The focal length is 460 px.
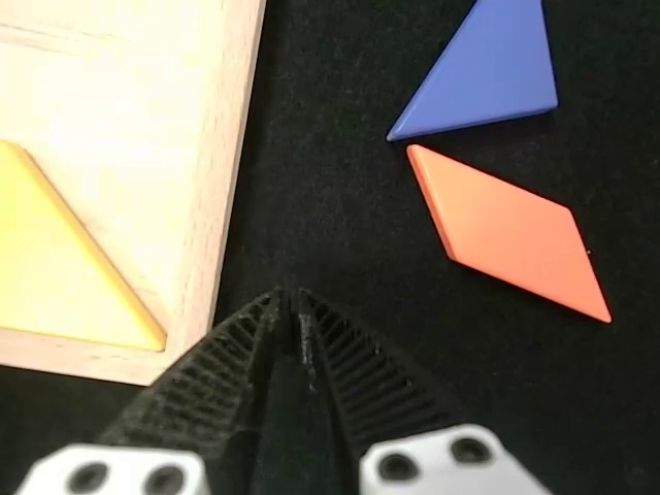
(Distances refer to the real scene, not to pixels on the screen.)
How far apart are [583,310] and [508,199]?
4.0 cm

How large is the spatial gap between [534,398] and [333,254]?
0.252 ft

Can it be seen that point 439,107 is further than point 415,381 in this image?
Yes

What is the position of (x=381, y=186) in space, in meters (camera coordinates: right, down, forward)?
(0.012, -0.019, 0.140)

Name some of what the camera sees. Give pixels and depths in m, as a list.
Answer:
- blue triangle [485,72]: 0.131 m
- orange parallelogram [505,232]: 0.134 m

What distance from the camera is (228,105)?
0.135 metres

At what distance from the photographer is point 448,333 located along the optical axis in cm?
14.3

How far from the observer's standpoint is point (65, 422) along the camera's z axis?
0.449 ft

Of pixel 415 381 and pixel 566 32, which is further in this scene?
pixel 566 32

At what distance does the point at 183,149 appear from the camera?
0.135 meters

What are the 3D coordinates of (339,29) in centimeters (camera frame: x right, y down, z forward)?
(-0.1, -6.4, 13.8)

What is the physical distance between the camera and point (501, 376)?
0.144 m

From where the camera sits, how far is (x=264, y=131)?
138mm

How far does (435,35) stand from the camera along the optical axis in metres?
0.139

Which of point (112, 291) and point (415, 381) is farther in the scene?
point (112, 291)

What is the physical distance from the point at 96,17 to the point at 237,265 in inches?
3.21

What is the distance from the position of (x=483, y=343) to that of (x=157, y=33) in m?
0.133

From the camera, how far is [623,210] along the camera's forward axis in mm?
144
